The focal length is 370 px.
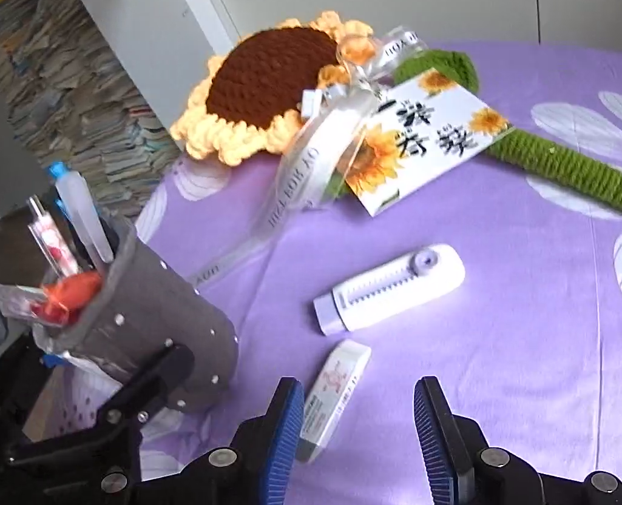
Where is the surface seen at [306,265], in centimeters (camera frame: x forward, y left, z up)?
(23.0, 0.3, -0.8)

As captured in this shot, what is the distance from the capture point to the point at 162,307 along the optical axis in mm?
159

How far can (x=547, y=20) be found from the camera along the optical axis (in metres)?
0.420

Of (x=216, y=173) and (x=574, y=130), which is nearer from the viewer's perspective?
(x=574, y=130)

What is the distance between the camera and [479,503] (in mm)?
60

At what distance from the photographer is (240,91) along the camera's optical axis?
29.1 centimetres

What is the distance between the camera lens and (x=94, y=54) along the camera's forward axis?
737mm

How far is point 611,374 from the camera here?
0.407ft

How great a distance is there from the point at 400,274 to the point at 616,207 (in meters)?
0.146

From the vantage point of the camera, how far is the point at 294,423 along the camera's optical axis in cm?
10.1

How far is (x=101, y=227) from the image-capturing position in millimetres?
134

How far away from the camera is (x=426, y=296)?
179 mm

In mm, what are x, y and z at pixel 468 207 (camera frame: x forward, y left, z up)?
(212, -94, 29)

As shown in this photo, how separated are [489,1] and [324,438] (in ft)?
2.026

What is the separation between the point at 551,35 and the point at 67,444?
2.356ft

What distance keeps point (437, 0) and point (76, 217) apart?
59.1 centimetres

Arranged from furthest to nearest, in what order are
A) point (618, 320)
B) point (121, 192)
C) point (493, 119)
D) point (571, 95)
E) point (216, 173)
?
point (121, 192)
point (216, 173)
point (571, 95)
point (493, 119)
point (618, 320)

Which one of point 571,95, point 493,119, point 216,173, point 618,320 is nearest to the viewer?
point 618,320

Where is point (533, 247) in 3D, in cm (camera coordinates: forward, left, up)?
(18.0, -12.2, 0.5)

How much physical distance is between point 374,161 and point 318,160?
35 millimetres

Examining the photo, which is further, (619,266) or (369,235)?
(369,235)

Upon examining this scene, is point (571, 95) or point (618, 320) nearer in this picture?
point (618, 320)

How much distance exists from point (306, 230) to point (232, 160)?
0.281 feet
